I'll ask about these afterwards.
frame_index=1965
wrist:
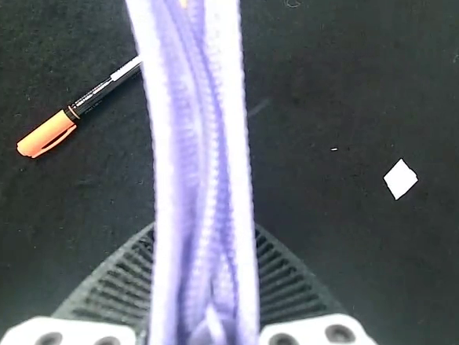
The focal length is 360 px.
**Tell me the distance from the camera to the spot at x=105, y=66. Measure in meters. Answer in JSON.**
{"result_m": 0.247}

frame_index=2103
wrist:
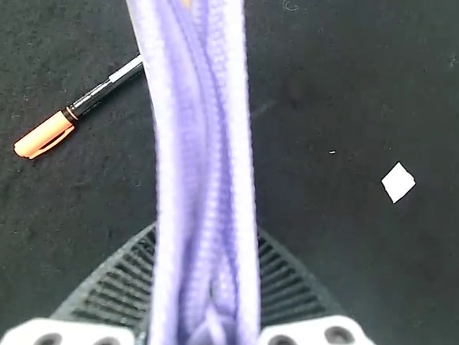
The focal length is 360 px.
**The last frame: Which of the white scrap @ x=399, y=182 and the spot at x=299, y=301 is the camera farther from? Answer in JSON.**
{"result": "white scrap @ x=399, y=182"}

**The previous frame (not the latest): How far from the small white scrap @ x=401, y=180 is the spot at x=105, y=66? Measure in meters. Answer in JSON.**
{"result_m": 0.229}

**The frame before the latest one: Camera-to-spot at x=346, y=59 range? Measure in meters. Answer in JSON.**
{"result_m": 0.262}

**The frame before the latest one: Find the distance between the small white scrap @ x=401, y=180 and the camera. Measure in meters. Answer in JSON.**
{"result_m": 0.267}

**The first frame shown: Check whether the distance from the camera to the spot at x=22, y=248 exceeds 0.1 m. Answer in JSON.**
{"result": true}

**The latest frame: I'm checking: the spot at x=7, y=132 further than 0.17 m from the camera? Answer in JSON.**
{"result": true}

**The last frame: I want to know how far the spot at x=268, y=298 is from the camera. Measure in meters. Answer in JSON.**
{"result_m": 0.091}

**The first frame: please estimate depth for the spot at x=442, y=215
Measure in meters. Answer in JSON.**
{"result_m": 0.270}

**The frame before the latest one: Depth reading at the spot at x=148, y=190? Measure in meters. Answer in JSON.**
{"result_m": 0.250}

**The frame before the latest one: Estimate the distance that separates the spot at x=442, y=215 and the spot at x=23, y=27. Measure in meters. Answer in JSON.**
{"result_m": 0.329}

